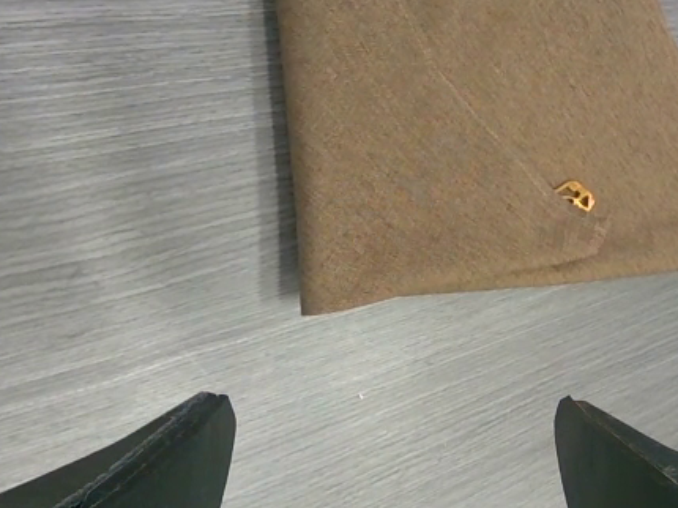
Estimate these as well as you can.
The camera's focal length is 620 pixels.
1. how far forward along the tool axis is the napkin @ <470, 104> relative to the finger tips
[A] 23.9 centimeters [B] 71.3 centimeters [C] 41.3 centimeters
[A]
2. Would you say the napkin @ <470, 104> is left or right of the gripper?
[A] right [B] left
[A]
